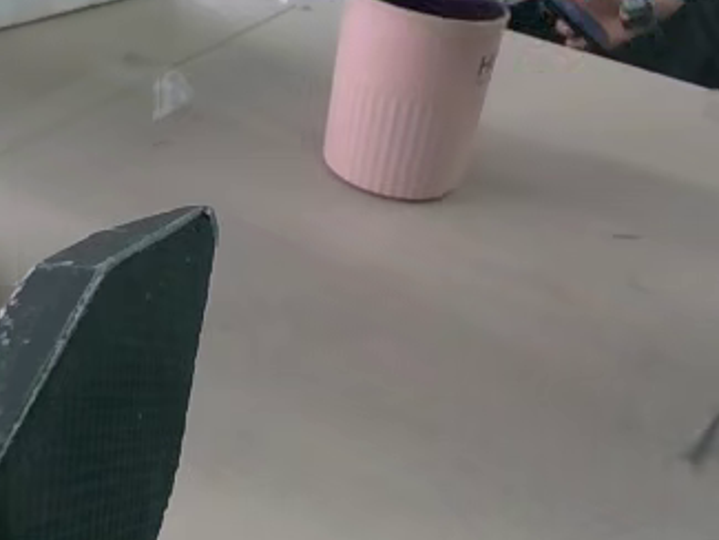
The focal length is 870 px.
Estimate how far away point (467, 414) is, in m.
0.30
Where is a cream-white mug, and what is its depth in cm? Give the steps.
Position in the image: (410, 89)
Edge pixels: (333, 73), (481, 110)
Apparent span = sqrt((481 - 333)**2 + (110 - 73)**2) = 153 px
Physical span ~ 7.3 cm
Distance = focal length * physical span / apparent span = 870 * 7.3 / 153 = 41.5 cm
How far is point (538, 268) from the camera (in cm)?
40.4
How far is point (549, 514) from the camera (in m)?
0.27
